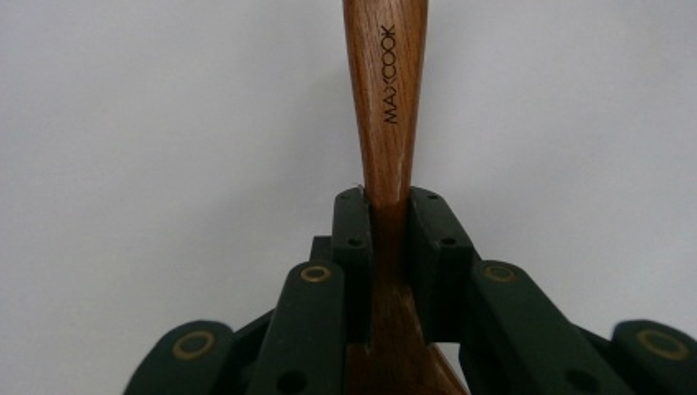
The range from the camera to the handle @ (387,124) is 9 centimeters.
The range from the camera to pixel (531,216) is 14 centimeters.
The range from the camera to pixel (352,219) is 9 centimeters.
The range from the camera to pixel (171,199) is 13 centimeters.
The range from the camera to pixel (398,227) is 10 centimeters.
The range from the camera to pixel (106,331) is 13 centimeters.
